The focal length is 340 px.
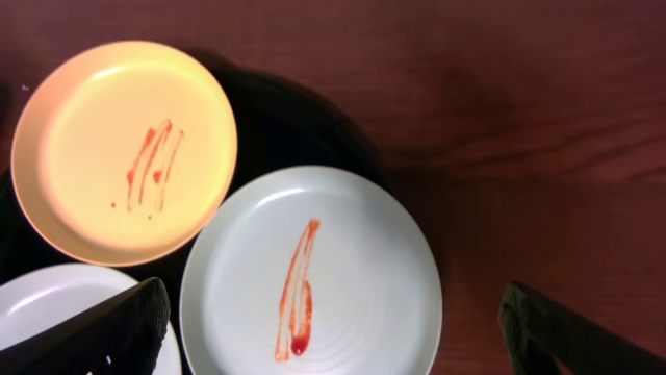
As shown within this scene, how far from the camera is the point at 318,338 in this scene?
24.2 centimetres

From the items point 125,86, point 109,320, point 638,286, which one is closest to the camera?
point 109,320

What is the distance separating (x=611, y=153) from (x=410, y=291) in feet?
0.658

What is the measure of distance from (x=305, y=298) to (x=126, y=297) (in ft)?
0.607

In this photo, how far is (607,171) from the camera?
266mm

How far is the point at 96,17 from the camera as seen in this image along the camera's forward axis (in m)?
0.354

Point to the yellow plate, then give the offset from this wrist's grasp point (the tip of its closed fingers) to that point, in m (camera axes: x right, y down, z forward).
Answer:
[126, 146], offset (-0.176, -0.069, 0.196)

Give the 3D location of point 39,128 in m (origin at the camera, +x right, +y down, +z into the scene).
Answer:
(-0.243, -0.048, 0.279)

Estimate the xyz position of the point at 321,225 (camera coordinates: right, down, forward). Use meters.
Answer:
(-0.007, 0.030, 0.259)

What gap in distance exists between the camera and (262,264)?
0.849 feet

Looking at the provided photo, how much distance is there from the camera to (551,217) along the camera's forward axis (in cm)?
26.1

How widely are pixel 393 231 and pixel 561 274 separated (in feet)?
0.427

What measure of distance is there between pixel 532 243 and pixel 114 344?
273mm

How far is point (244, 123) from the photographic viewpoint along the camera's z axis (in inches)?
11.79

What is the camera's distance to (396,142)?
288mm

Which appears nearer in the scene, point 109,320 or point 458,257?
point 109,320

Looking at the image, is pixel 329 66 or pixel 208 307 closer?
pixel 208 307

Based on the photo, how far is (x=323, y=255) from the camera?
25.5 cm
